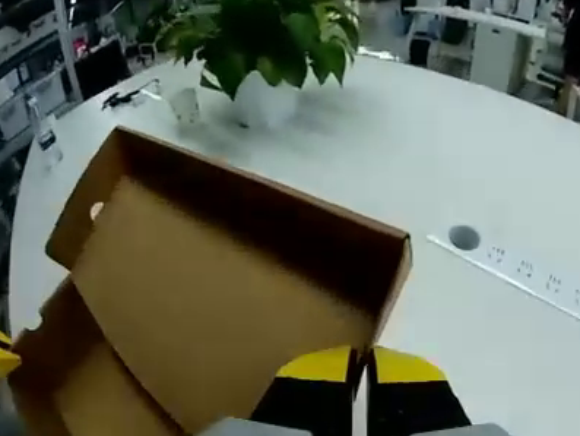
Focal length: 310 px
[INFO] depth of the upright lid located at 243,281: 18.3 cm
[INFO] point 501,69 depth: 207.5 cm
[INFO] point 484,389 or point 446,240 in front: Point 484,389
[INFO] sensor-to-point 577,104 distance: 112.3 cm
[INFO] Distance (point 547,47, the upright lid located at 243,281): 294.5 cm
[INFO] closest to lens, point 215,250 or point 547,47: Point 215,250
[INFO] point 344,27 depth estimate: 47.2 cm
